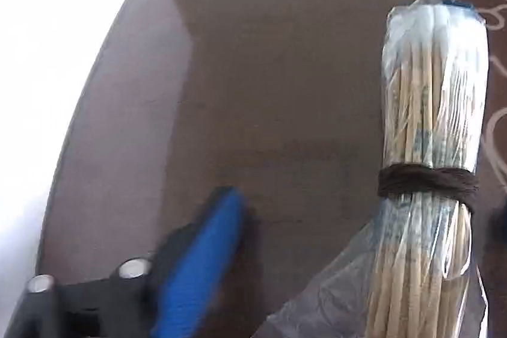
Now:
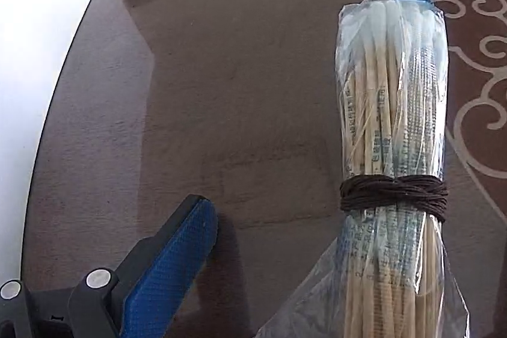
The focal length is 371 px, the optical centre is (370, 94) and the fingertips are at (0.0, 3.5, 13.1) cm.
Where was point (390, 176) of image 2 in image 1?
[429, 166]
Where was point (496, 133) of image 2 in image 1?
out of view
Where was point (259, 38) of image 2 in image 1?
[301, 33]
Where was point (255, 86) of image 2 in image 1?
[295, 79]
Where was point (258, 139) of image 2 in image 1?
[294, 132]
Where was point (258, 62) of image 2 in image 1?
[299, 57]
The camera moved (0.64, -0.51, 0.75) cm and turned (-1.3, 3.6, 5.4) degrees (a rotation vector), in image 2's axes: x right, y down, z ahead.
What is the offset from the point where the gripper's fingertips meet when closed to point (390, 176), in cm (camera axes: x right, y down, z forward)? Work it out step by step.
In image 1: (429, 166)
Lens distortion: small
With the camera's turn undone = (429, 166) rotated by (1.3, -3.6, -5.4) degrees = (411, 152)
Shift in y = 152 - 176 = -24 px
Pixels from centre = 152 - 94 = 58 px
Depth = (focal length * move down - pixels from centre * move ahead) / shift = (371 * (-0.51) - 58 * 0.75) / (-24) = (-189.21 - 43.5) / (-24) = -232.71 / (-24) = 9.7 cm
Right of the camera = (x - centre x) * depth / focal length = (390 - 370) * 9.7 / 371 = 0.5 cm
Down from the camera = (y - centre y) * depth / focal length = (176 - 94) * 9.7 / 371 = 2.1 cm
Offset = (right, down, depth) - fingertips = (0.5, 2.1, 9.7) - (0.0, 3.5, 13.1) = (0.5, -1.4, -3.4) cm
Between the fingers? no
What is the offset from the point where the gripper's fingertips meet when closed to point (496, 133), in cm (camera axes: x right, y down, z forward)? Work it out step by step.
In image 1: out of view, so can't triangulate
Estimated depth: about 13.6 cm
Right of the camera: about 4.8 cm
Down from the camera: about 1.5 cm
Offset = (right, down, depth) - fingertips = (4.8, 1.5, 13.6) - (0.0, 3.5, 13.1) = (4.8, -2.0, 0.5) cm
Between the fingers? maybe
